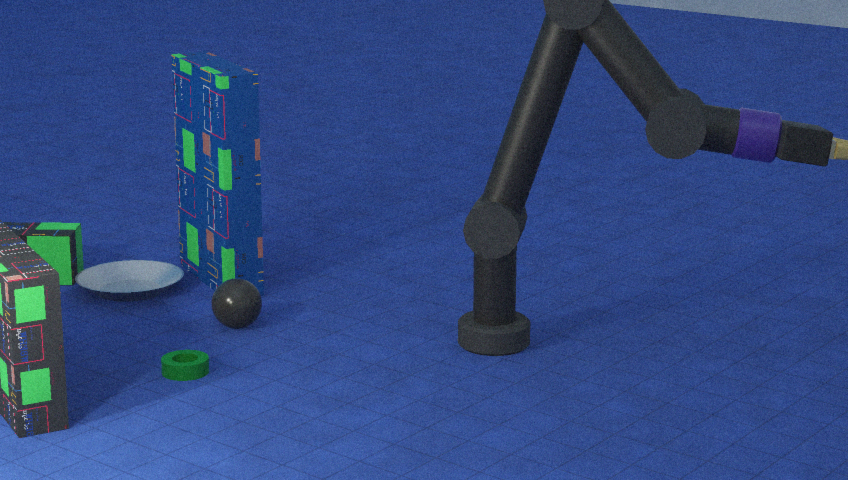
- Is the plate at (x=129, y=279) nearer to the camera than the roll of tape at (x=185, y=365), or the other way round?
- the roll of tape
- What's the ball at (x=236, y=303)'s width in cm?
- approx. 6 cm
- Depth of the box at (x=218, y=169) from the viewer in cm?
- approx. 222 cm
